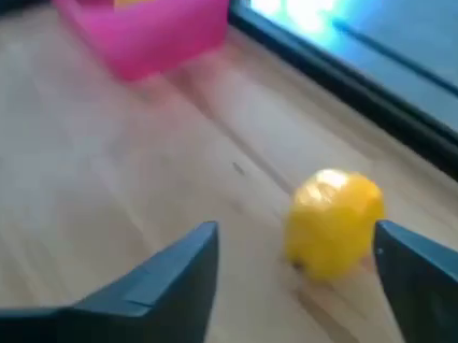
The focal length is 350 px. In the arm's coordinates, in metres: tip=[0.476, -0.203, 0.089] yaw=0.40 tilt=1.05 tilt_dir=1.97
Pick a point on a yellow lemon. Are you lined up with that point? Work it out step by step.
Yellow lemon: pixel (339, 205)
Going straight down, the gripper lands at: (289, 326)
Gap right in the image ≈ 0.024 m
Gap up in the image ≈ 0.043 m
Image right, in the arm's axes = (cos(yaw), sin(yaw)) = (cos(0.40), sin(0.40)) = (0.921, 0.389)
Image up, in the arm's axes = (-sin(yaw), cos(yaw)) = (-0.389, 0.921)
Move = gap right · image right + gap up · image up = 0.024 · (0.921, 0.389) + 0.043 · (-0.389, 0.921) = (0.005, 0.049) m
Goal = tip + move = (0.476, -0.203) + (0.005, 0.049) = (0.481, -0.154) m
Length of the move = √(0.005² + 0.049²) = 0.049 m
Lined up (within 0.02 m)? 0.049 ≥ 0.02, so no
